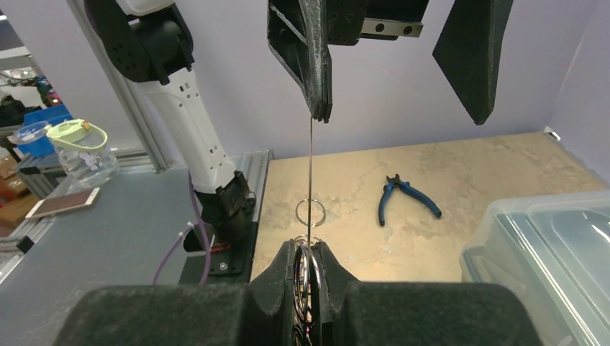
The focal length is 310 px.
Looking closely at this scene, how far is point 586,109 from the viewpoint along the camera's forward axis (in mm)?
689

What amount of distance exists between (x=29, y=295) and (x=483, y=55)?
800mm

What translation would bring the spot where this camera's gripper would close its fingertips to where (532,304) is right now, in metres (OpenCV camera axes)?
(0.209, 0.092, 0.140)

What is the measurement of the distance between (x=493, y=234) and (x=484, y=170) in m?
0.40

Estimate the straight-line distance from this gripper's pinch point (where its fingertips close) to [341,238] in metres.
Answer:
0.47

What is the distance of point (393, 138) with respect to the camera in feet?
2.73

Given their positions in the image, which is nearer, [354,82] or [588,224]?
[588,224]

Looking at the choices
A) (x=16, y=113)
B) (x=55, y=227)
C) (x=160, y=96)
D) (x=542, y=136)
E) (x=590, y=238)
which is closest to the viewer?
(x=590, y=238)

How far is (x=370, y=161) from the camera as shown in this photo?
0.78 meters

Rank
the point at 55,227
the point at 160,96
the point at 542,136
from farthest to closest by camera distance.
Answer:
the point at 542,136 > the point at 55,227 > the point at 160,96

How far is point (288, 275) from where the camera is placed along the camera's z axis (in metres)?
0.09

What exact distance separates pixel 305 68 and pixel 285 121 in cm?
65.1

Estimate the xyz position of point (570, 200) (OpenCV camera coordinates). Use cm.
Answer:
(27.3, 2.4, 32.5)

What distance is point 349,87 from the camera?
0.75m

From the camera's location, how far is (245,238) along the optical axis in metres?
0.62

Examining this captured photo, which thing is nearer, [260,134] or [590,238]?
[590,238]

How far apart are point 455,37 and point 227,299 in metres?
0.20

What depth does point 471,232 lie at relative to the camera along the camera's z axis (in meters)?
0.57

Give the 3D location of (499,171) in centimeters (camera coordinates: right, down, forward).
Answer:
(42.1, -1.2, 69.1)

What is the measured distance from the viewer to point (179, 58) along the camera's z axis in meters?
0.41

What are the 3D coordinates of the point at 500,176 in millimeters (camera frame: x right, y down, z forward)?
(417, -3, 682)

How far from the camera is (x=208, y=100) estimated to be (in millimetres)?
772

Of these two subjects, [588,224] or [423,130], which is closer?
[588,224]

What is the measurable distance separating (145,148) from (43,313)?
41.3 centimetres

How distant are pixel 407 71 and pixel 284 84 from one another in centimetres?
29.0

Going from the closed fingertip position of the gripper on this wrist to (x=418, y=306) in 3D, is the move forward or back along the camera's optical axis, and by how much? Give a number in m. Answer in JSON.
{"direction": "back", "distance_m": 0.115}

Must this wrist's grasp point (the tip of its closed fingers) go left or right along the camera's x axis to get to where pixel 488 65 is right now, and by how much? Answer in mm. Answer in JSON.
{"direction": "right", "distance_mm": 92}
